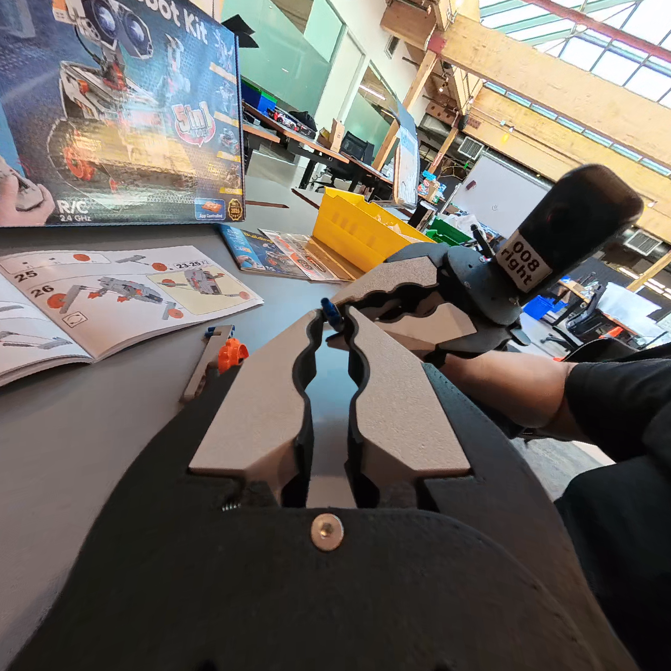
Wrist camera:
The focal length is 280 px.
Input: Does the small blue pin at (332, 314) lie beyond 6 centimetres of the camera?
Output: yep
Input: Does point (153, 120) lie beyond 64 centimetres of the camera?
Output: nope
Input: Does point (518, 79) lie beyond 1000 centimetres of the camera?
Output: nope
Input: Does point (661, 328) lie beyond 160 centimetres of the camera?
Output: yep
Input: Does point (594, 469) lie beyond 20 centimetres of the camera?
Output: yep
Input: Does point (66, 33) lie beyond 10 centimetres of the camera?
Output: yep
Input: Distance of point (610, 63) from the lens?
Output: 475.4 centimetres
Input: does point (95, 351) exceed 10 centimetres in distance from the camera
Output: yep
